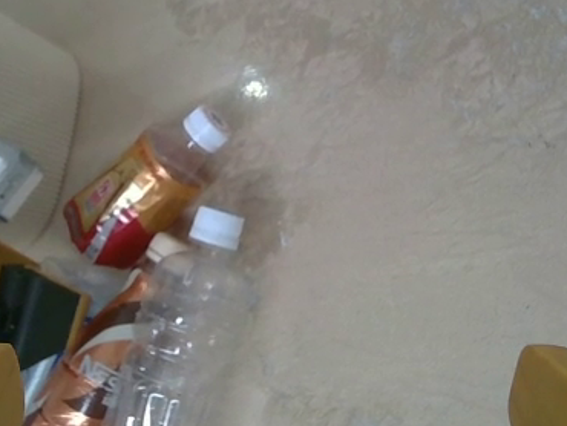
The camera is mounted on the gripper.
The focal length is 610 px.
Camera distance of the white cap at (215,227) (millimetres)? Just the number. 366
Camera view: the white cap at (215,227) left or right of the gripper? left
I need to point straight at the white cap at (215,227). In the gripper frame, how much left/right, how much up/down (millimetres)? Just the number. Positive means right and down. -32, 131
